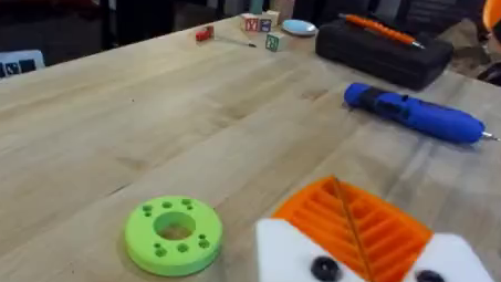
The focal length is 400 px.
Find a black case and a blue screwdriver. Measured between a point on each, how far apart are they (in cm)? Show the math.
Black case: pixel (385, 51), depth ≈ 74.7 cm
Blue screwdriver: pixel (415, 113), depth ≈ 60.1 cm
Offset in the image plane ≈ 13.7 cm
Depth offset = 74.7 - 60.1 = 14.6 cm
Straight-line distance = √(offset in the image plane² + depth offset²) = √(13.7² + 14.6²) = 20.0 cm
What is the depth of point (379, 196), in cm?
47.7
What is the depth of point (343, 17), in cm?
85.9
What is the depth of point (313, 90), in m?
0.702
